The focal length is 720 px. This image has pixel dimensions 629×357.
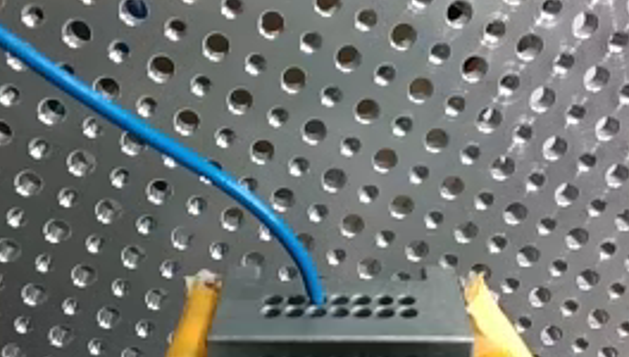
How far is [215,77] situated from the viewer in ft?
0.81

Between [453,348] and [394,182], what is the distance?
161 mm

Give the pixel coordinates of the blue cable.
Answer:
[89, 96]

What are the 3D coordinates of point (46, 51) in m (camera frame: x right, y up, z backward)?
(-0.088, 0.042, -0.240)

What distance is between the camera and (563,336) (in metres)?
0.30

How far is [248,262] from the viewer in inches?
10.89

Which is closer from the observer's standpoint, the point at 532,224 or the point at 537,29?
the point at 537,29

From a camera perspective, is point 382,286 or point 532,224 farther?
point 532,224

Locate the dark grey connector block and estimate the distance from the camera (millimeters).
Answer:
(341,322), 112 millimeters

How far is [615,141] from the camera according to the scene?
0.27 meters

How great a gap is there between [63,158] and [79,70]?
32 millimetres

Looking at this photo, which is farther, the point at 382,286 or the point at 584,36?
the point at 584,36

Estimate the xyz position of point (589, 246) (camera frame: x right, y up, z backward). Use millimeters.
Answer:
(109, -27, -283)

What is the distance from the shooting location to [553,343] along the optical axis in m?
0.30

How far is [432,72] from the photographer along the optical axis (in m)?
0.25

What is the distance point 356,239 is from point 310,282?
15.7 cm

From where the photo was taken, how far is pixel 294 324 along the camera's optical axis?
4.39 inches

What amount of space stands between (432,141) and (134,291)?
0.13 metres

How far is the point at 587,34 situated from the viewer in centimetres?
25.3
